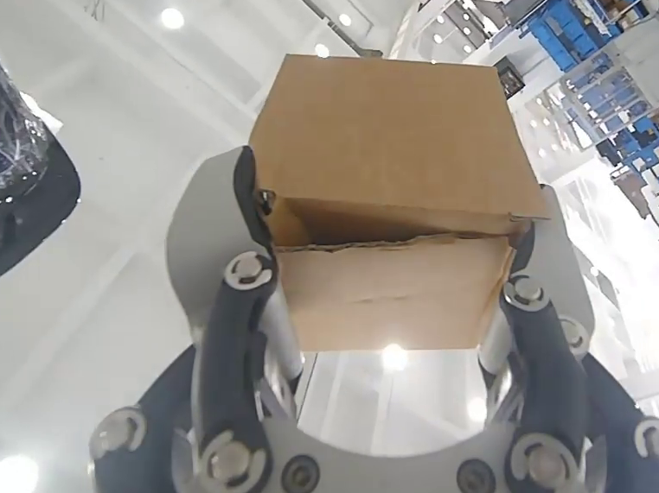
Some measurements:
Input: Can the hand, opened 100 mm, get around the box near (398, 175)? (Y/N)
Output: Y
